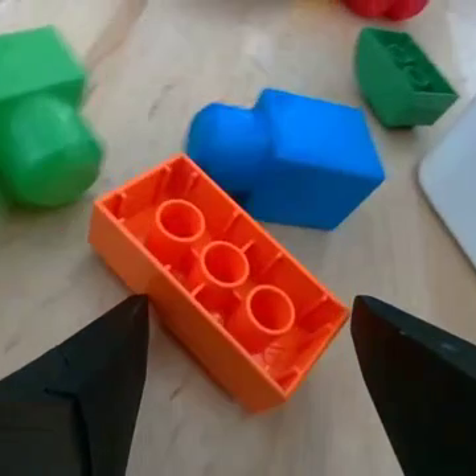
Viewed through the wrist-mounted camera, the green brick seen at (410, 94) is displaced vertically from the gripper's boresight by 5.0 cm up.
The left/right displacement of the green brick seen at (410, 94) relative to the tool tip is 7.5 cm right.
Of the blue brick seen at (286, 154) and the orange brick seen at (251, 312), the manipulator's fingertips sit nearer to the orange brick.
Counting only the direction the gripper points, the green brick seen at (410, 94) is ahead of the jaw tips by 10.2 cm.
